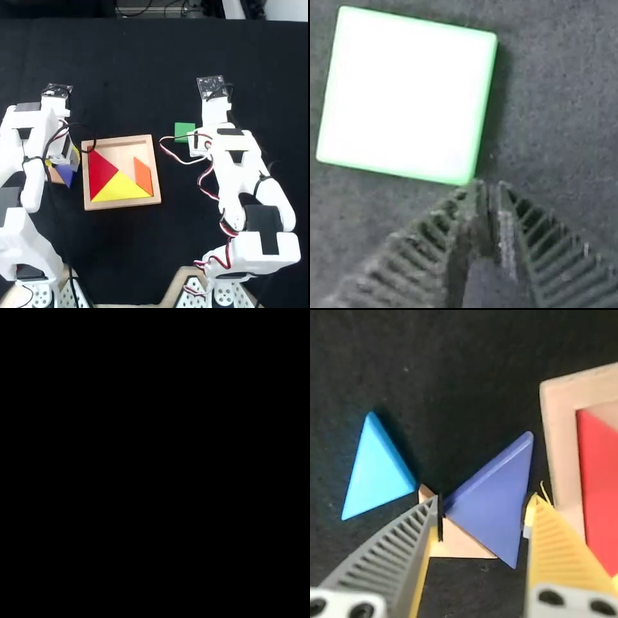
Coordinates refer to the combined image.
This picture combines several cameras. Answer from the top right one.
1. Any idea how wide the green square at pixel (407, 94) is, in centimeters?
3.6 centimeters
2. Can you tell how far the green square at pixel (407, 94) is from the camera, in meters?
0.120 meters
